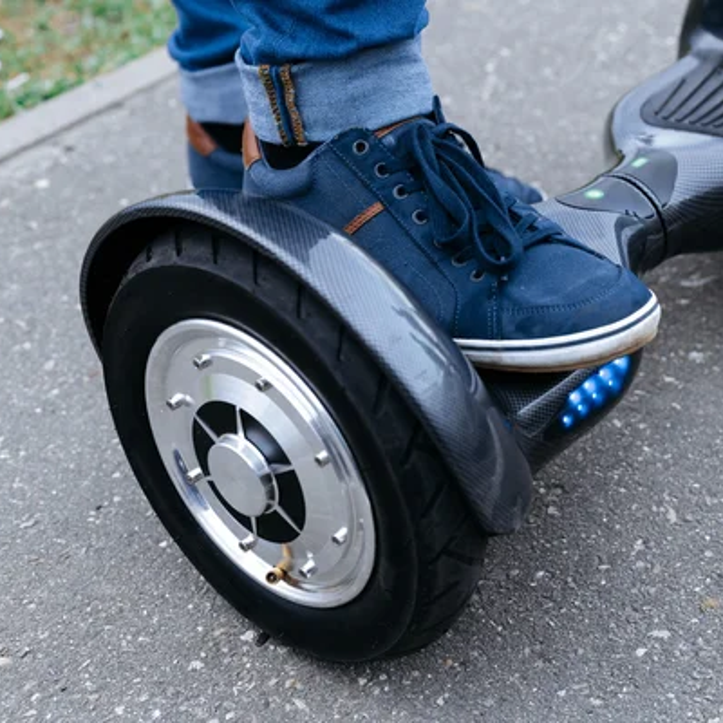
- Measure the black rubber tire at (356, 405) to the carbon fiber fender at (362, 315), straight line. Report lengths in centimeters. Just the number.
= 4.9
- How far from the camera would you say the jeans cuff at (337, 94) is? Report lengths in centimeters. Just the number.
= 106.5
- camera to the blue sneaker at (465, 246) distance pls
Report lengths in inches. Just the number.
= 41.5
